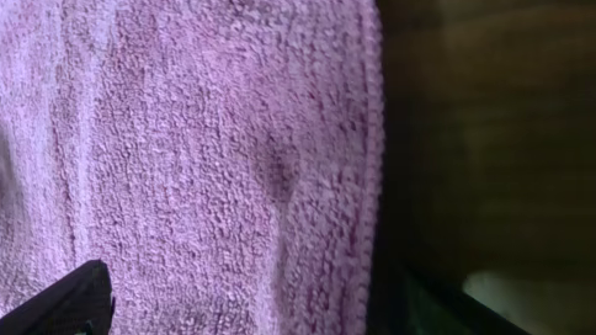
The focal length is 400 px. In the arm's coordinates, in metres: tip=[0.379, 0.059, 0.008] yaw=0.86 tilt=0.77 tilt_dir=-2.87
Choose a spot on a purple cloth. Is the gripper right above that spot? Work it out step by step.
Purple cloth: at (169, 48)
Spot straight below the gripper: (278, 274)
Gap right in the picture ≈ -0.052 m
Gap up in the picture ≈ 0.067 m
Picture right, in the arm's axes = (cos(yaw), sin(yaw)) = (cos(0.86), sin(0.86)) = (0.652, 0.758)
Picture up, in the arm's axes = (-sin(yaw), cos(yaw)) = (-0.758, 0.652)
Move = gap right × picture right + gap up × picture up = -0.052 × (0.652, 0.758) + 0.067 × (-0.758, 0.652) = (-0.085, 0.004) m
Target = tip + move = (0.379, 0.059) + (-0.085, 0.004) = (0.294, 0.063) m
Length of the move = √((-0.085)² + 0.004²) = 0.085 m
Lined up (within 0.02 m)? 0.085 ≥ 0.02, so no
